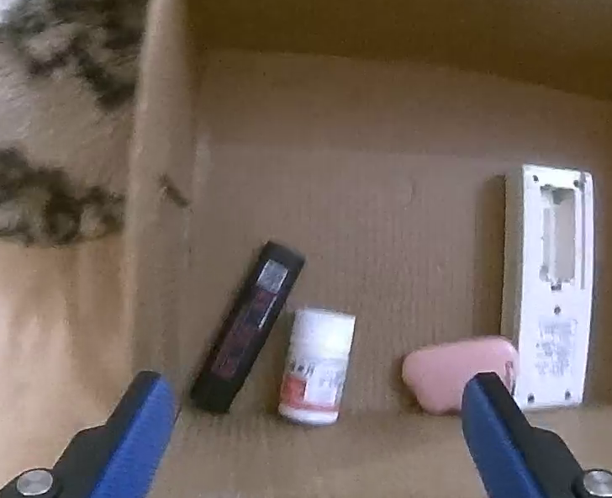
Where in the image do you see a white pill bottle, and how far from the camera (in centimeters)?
[317, 378], 20.8 centimeters

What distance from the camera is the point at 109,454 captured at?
0.261 feet

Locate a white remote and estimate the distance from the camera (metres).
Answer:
[548, 283], 0.227 metres

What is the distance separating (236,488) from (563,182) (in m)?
0.201

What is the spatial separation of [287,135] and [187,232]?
63mm

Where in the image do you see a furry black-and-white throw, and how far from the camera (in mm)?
(4, 48), 183 mm

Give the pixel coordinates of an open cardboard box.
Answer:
[164,140]

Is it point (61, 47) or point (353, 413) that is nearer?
point (61, 47)

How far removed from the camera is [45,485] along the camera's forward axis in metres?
0.069

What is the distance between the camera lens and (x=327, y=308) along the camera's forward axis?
0.762ft

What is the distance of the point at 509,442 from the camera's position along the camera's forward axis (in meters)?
0.083

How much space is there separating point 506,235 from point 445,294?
4.3cm

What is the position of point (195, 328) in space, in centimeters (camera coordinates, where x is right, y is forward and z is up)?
(-4.9, 22.4, -3.5)

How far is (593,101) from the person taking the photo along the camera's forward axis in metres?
0.256

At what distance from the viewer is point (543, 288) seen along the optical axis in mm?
226

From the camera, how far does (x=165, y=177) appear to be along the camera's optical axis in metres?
0.163

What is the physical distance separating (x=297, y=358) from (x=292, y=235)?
5.6cm

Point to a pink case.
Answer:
(460, 372)

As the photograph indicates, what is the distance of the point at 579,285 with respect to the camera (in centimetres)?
22.8

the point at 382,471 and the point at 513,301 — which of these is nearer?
the point at 382,471

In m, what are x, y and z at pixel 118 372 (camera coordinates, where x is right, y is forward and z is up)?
(-0.083, 0.216, -0.055)
